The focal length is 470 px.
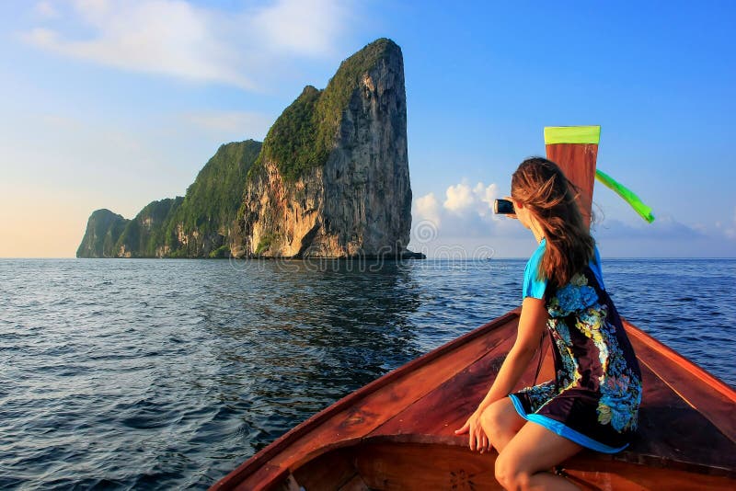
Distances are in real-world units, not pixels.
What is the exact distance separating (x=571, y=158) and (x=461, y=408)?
2.25 meters

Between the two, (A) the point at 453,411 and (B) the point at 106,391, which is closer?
(A) the point at 453,411

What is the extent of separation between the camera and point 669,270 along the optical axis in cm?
5647

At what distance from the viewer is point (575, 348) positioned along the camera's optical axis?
7.13ft

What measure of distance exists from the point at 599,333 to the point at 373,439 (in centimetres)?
137

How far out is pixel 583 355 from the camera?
7.04 feet

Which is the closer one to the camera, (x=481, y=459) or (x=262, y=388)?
(x=481, y=459)

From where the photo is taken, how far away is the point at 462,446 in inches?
98.0

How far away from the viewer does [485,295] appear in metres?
22.1

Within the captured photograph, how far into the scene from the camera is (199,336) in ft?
38.1

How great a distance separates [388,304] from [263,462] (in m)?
14.7

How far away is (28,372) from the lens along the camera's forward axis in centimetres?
844

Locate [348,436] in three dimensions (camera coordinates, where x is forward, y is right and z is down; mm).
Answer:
(2777, -118, 1137)

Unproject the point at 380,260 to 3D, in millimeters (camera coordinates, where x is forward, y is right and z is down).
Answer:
(74000, 1971, 2409)

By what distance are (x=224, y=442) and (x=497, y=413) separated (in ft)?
13.2

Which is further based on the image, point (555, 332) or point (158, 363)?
point (158, 363)

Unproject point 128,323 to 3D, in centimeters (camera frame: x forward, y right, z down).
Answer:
(1399, -719, 233)

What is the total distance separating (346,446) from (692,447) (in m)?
1.73

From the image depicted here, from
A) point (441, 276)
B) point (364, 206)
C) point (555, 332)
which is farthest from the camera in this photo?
point (364, 206)

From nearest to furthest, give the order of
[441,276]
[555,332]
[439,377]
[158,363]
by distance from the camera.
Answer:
[555,332]
[439,377]
[158,363]
[441,276]

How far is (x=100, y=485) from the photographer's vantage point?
4.41 metres

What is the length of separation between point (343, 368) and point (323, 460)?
5.54m

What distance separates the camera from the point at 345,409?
10.6 ft
